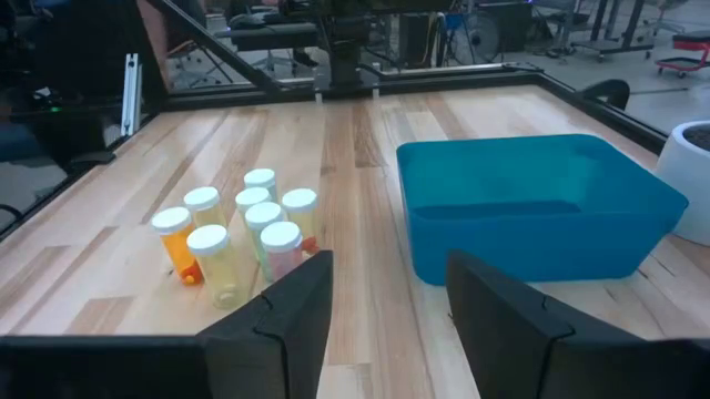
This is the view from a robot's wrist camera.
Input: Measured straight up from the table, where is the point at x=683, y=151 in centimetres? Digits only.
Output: 7.2
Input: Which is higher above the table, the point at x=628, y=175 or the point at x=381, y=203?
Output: point at x=628, y=175
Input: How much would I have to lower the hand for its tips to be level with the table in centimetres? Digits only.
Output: 13.3
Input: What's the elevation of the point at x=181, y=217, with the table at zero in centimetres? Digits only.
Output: 6.2
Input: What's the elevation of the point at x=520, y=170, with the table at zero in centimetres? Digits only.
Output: 3.5
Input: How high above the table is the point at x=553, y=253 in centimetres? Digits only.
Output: 3.3
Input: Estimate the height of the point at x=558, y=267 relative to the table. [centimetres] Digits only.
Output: 1.7
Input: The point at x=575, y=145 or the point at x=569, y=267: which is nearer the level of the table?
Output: point at x=569, y=267
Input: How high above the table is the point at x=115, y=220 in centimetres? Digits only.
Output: 0.0
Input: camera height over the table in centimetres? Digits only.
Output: 20.9
